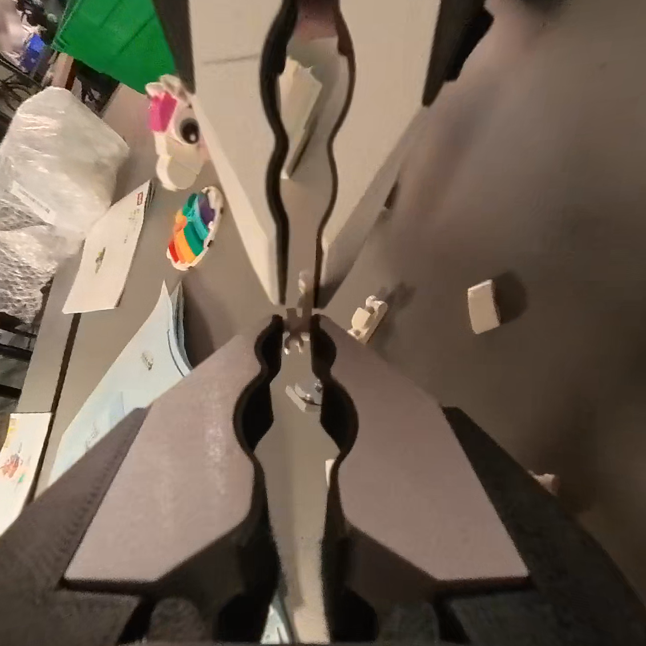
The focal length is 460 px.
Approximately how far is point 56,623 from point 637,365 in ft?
0.438

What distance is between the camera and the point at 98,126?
50.5 centimetres

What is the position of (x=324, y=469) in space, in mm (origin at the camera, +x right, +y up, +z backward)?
(0, -60, -177)

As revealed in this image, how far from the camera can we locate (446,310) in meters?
0.166

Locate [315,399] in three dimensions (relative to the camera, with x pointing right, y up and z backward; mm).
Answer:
(-4, -32, -179)

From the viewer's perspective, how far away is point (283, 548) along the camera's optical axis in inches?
6.96

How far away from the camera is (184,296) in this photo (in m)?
0.321

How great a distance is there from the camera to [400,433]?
8.9 cm

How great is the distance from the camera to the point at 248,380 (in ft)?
0.334

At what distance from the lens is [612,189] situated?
0.465 ft

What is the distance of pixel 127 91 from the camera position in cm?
66.5

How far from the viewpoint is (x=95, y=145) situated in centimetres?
49.6

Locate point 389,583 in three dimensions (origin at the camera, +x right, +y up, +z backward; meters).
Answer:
(0.010, -0.039, -0.065)
